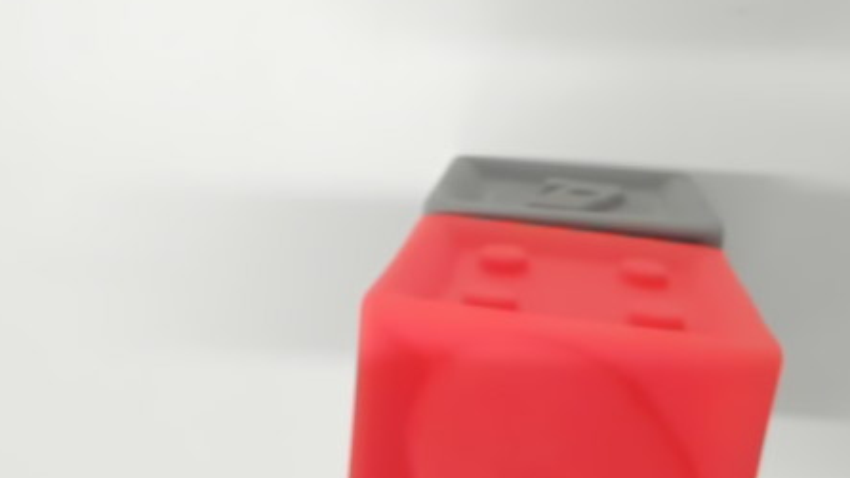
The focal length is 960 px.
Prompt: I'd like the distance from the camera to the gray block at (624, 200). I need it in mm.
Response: 199

